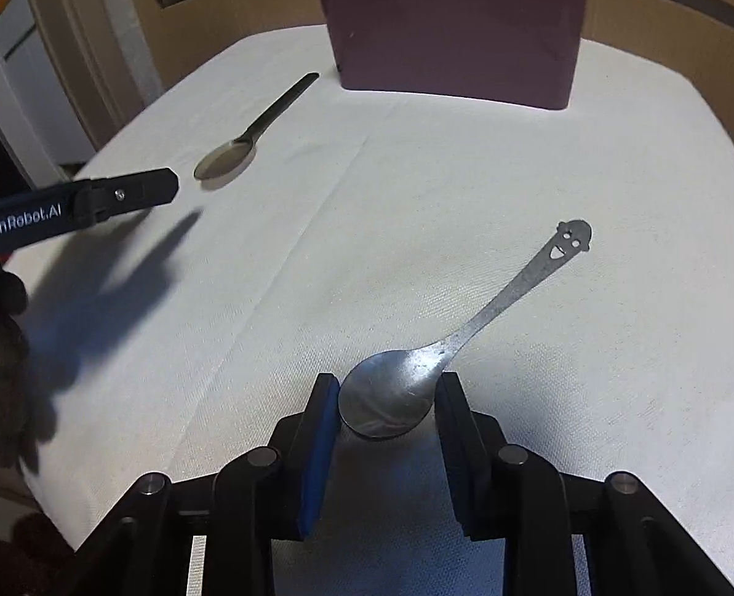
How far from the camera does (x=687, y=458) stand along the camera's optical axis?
93 millimetres

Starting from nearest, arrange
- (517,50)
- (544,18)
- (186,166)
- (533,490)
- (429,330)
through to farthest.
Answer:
(533,490)
(429,330)
(544,18)
(517,50)
(186,166)

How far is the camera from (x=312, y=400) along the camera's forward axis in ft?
0.348

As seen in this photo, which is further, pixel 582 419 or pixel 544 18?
pixel 544 18

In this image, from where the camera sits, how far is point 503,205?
173 mm

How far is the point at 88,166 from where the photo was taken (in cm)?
29.1

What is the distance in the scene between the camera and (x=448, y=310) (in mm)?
145

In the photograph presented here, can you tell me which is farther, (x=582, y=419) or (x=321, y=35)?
(x=321, y=35)

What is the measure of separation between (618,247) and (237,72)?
1.291ft

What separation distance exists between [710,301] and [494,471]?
0.147 metres

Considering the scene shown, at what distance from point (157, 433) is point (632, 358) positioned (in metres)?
0.193

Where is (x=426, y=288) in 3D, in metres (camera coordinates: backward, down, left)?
(-0.153, -0.004, -0.024)

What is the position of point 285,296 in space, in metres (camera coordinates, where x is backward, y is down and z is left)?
(-0.161, 0.000, 0.035)

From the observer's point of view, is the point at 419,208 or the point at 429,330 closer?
the point at 429,330

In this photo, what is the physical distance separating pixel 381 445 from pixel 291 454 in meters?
0.045

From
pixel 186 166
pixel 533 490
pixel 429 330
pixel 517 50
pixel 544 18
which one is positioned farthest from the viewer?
pixel 186 166

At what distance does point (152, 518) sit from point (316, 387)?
0.209 feet

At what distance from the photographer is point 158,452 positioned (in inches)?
5.00

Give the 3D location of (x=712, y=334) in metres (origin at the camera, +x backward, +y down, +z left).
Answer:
(-0.115, 0.018, -0.153)

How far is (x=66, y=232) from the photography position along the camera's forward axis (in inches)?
4.31

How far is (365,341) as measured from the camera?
14.3 centimetres

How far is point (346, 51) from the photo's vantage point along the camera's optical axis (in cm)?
23.8

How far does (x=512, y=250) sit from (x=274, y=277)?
107 millimetres
